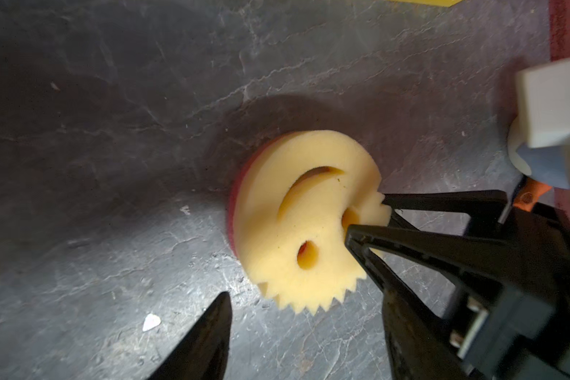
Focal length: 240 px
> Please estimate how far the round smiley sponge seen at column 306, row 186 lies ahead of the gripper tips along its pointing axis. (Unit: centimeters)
5.9
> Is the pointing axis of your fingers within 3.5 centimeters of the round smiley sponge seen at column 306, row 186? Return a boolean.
True
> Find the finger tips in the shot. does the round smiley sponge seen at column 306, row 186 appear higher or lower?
Higher
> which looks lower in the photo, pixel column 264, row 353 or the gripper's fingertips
Pixel column 264, row 353
